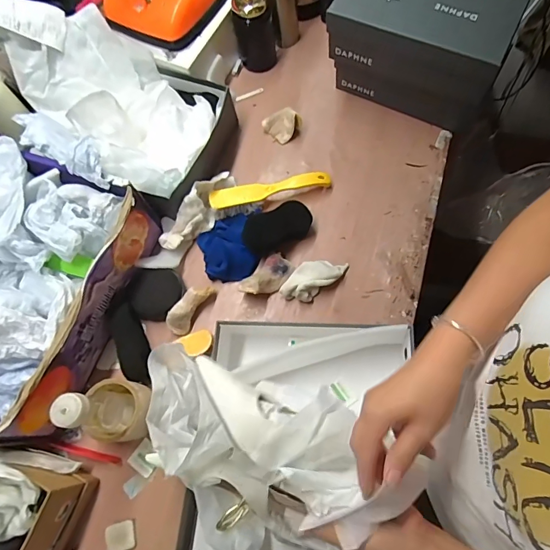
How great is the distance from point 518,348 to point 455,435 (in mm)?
154

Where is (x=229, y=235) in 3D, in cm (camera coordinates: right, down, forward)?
(-7.7, -7.0, 73.5)

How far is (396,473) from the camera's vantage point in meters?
0.332

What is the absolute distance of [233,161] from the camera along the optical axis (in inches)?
31.61

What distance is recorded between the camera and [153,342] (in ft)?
2.328

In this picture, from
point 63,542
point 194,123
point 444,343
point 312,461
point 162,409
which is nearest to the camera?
point 444,343

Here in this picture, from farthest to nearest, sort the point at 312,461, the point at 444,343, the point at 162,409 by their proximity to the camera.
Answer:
the point at 162,409, the point at 312,461, the point at 444,343

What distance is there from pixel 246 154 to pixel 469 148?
61.5 cm

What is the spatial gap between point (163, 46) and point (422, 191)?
55.7cm

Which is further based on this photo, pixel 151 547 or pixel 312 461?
pixel 151 547

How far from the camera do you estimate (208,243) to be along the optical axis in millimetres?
731

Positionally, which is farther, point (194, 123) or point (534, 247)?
point (194, 123)

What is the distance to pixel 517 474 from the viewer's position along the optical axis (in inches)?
10.38

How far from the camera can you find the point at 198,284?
2.434 ft

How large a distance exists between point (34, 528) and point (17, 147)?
552mm

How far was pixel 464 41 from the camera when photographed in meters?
0.663

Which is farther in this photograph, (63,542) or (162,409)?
(63,542)

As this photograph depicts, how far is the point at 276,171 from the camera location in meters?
0.808

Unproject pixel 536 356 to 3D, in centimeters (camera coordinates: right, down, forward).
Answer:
(18.3, 5.7, 26.3)

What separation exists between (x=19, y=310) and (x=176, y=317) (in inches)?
8.49

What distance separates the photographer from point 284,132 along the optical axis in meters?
0.812

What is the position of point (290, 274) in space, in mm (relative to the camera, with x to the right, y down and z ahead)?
(31, -1, 712)

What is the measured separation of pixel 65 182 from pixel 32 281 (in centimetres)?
16.3
